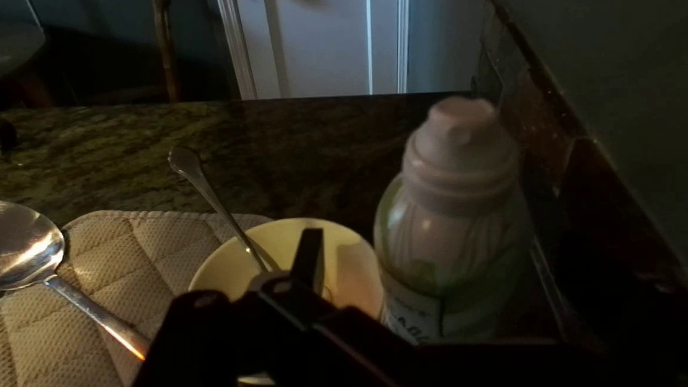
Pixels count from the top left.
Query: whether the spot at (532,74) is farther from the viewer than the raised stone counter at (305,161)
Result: No.
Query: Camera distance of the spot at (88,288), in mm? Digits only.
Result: 323
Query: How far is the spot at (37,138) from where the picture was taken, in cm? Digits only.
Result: 51.3
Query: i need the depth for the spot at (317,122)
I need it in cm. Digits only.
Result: 49.8
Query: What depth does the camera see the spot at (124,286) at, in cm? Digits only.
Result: 32.2
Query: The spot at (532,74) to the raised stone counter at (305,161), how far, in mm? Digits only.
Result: 222
